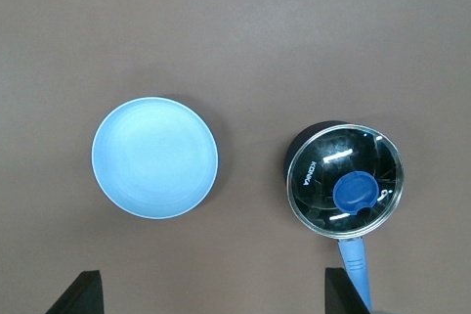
the blue plate at (154,158) depth estimate (m) ... 0.623
the blue plate at (154,158) width (m) ... 0.198
